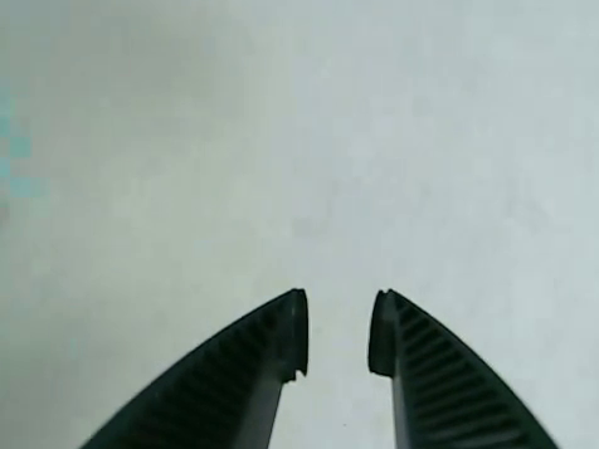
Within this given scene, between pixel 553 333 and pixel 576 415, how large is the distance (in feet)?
0.12

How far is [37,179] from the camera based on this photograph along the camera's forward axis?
8.93 inches

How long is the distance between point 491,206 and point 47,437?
0.654 ft

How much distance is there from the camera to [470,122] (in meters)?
0.21

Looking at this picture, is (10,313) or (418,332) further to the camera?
(10,313)

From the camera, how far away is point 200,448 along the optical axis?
8.8 centimetres

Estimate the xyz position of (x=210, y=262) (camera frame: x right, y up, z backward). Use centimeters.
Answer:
(-3.5, -1.5, -22.6)

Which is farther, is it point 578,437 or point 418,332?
point 578,437

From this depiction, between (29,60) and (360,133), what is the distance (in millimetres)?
127

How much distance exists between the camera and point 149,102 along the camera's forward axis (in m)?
0.22

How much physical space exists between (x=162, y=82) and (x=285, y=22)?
0.05 metres

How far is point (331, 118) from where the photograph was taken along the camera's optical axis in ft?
0.71

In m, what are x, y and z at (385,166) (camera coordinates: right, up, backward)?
(0.033, 0.022, -0.218)

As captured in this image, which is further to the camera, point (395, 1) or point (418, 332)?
point (395, 1)

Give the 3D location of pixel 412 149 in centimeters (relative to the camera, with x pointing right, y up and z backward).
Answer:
(4.3, 2.9, -21.7)

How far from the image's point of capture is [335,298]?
224 millimetres

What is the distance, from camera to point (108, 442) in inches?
3.44

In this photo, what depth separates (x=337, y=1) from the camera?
0.699 ft

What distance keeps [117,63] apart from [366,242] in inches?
4.56

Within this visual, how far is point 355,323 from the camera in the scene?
0.23 m

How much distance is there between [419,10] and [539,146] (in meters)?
0.07
